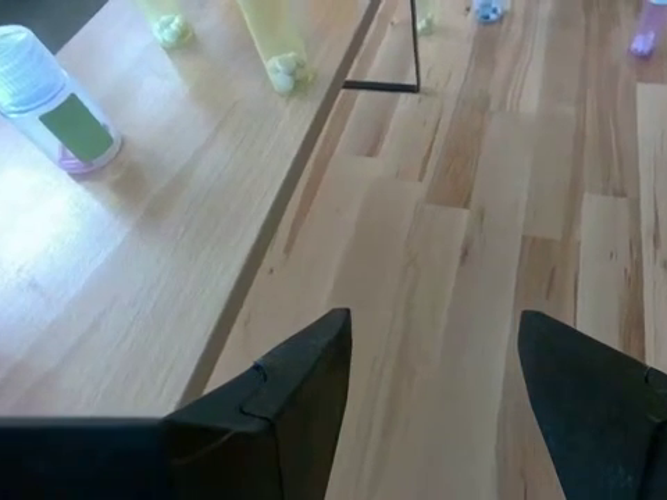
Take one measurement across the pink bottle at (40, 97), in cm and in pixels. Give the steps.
True span ~ 3.1 cm
Opposite edges: (14, 124), (65, 73)
Span in pixels = sqrt((65 - 14)**2 + (124 - 73)**2) = 72 px
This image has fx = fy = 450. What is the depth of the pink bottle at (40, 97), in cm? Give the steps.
Distance = focal length * true span / span in pixels = 450 * 3.1 / 72 = 19.4 cm
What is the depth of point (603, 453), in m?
0.071
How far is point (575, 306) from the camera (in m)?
0.317
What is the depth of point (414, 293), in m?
0.336
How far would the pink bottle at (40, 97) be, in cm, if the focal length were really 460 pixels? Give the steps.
Distance = focal length * true span / span in pixels = 460 * 3.1 / 72 = 19.8 cm
